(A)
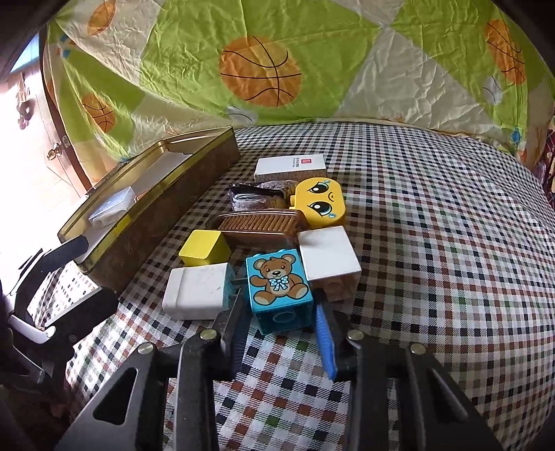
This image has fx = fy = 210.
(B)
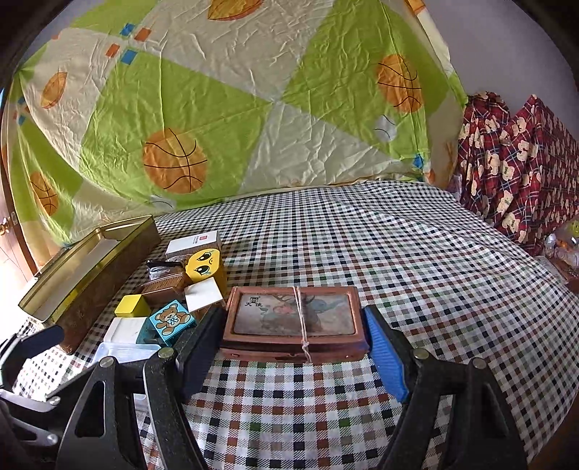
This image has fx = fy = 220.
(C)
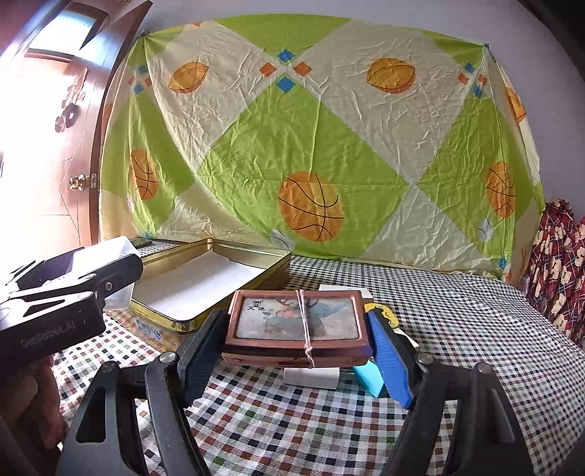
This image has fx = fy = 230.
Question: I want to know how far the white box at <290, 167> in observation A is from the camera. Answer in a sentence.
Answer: The camera is separated from the white box at <290, 167> in observation A by 0.21 meters.

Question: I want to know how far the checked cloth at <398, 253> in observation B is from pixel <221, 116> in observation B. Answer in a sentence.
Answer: A string stretched from the checked cloth at <398, 253> in observation B to pixel <221, 116> in observation B would measure 0.41 meters.

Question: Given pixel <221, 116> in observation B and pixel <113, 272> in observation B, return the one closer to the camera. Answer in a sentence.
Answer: Depth-wise, of pixel <221, 116> in observation B and pixel <113, 272> in observation B, the nearer is pixel <113, 272> in observation B.

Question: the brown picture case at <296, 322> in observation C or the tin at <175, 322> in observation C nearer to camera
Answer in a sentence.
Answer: Of the two, the brown picture case at <296, 322> in observation C and the tin at <175, 322> in observation C, the one nearest the camera is the brown picture case.

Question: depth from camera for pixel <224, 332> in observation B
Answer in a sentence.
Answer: Pixel <224, 332> in observation B sits 0.10 meters from the camera.

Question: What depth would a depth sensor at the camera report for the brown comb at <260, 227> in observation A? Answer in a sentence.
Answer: The brown comb at <260, 227> in observation A has a depth from the camera of 0.15 meters.

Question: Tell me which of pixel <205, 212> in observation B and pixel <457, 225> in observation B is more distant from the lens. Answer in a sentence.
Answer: Seen from the camera, of pixel <205, 212> in observation B and pixel <457, 225> in observation B the further one is pixel <205, 212> in observation B.

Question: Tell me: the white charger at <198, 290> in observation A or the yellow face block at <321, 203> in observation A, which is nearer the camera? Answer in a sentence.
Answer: In the depth comparison of the white charger at <198, 290> in observation A and the yellow face block at <321, 203> in observation A, the closer one is the white charger.

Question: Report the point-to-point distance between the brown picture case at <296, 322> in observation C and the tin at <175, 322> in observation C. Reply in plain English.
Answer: Straight-line distance, the brown picture case at <296, 322> in observation C to the tin at <175, 322> in observation C: 0.12 meters.

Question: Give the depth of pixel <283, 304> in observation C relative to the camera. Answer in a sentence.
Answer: The image puts pixel <283, 304> in observation C at a depth of 0.12 meters.

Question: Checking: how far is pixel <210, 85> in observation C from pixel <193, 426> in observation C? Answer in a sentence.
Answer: The actual distance between pixel <210, 85> in observation C and pixel <193, 426> in observation C is close to 0.69 meters.

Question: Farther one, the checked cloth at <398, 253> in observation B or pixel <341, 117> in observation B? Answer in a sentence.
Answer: Comparing the checked cloth at <398, 253> in observation B with pixel <341, 117> in observation B, the object at greater depth is pixel <341, 117> in observation B.

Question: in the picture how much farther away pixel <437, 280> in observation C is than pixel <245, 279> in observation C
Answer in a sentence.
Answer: From the camera, pixel <437, 280> in observation C is more distant than pixel <245, 279> in observation C by 0.06 meters.

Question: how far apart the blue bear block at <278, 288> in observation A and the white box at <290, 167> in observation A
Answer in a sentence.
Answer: A straight line from the blue bear block at <278, 288> in observation A to the white box at <290, 167> in observation A would be 0.15 meters long.

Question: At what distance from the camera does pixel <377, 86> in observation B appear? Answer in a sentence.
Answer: Along the camera's viewing axis, pixel <377, 86> in observation B is 0.38 meters out.

